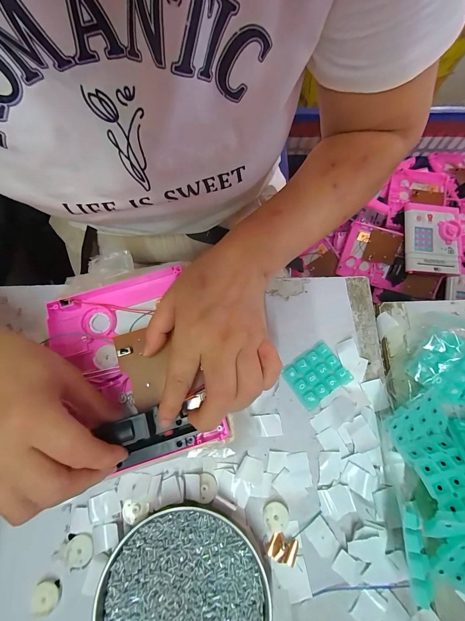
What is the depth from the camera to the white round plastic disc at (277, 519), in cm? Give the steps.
Edge pixels: (276, 500), (276, 533)
Real size across the line of sight ≈ 3.0 cm
Size in the image = 533 − 500 = 33 px
Focal length ≈ 270 px
Depth = focal length × real size ÷ size in the image = 270 × 3.0 ÷ 33 = 24.5 cm
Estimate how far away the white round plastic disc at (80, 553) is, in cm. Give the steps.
Edge pixels: (79, 534), (79, 569)
Real size across the line of sight ≈ 3.1 cm
Size in the image = 569 − 534 = 35 px
Depth = focal length × real size ÷ size in the image = 270 × 3.1 ÷ 35 = 23.9 cm
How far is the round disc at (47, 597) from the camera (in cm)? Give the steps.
Edge pixels: (45, 578), (45, 615)
Real size across the line of sight ≈ 3.2 cm
Size in the image = 615 − 578 = 37 px
Depth = focal length × real size ÷ size in the image = 270 × 3.2 ÷ 37 = 23.4 cm
